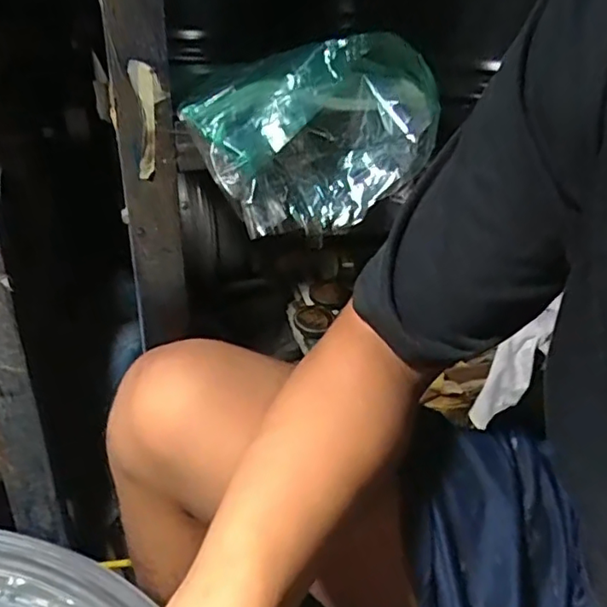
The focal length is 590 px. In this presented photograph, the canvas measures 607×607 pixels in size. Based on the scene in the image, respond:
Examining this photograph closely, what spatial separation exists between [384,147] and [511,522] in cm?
33.9

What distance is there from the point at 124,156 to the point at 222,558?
370 mm

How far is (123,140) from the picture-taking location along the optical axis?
1.696 ft

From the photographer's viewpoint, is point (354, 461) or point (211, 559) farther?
point (354, 461)

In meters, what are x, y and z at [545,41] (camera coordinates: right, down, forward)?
(0.116, -0.126, 0.281)

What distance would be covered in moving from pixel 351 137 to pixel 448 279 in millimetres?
276

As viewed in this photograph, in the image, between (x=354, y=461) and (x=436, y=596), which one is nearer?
(x=354, y=461)

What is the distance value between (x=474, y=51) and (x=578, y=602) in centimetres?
65.3

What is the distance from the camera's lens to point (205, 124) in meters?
0.499

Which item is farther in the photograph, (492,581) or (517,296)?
(492,581)

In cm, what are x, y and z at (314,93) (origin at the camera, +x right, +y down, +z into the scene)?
(0.9, -17.5, 48.7)

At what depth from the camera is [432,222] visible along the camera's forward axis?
1.137ft

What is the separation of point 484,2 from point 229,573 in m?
0.732

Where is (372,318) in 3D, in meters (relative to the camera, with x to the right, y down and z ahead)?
(0.043, 0.009, 0.365)

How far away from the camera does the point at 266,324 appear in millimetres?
1600

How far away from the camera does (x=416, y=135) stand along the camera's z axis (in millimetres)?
541

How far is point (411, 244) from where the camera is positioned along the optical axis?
0.356 metres

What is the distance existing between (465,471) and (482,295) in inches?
6.22

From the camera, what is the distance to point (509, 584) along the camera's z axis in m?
0.391

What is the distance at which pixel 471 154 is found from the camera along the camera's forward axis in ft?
1.051

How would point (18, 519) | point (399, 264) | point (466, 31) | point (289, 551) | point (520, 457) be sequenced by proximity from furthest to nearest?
point (466, 31) > point (18, 519) > point (520, 457) > point (399, 264) > point (289, 551)

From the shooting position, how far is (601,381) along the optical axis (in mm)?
352

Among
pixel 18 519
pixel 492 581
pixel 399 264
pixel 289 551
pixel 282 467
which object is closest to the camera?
pixel 289 551
